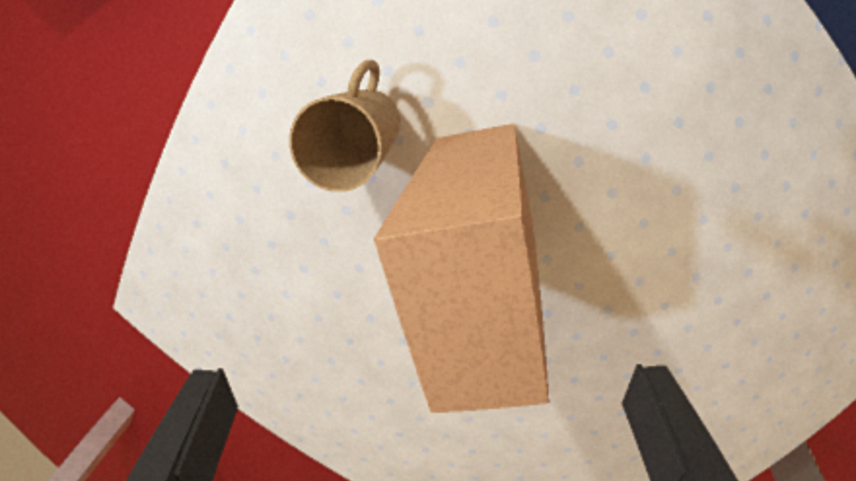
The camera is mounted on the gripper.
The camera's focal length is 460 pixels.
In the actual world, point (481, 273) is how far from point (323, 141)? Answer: 261 millimetres.
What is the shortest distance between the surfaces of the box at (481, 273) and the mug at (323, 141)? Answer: 33 millimetres.
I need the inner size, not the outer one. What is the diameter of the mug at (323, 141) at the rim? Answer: 78 millimetres.
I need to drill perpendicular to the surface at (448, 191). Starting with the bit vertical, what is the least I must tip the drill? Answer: 90 degrees.
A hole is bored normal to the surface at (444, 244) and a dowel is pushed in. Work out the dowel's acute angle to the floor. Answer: 90 degrees.
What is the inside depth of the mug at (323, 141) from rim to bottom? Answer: 106 millimetres.
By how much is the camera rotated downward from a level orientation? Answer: 63 degrees.
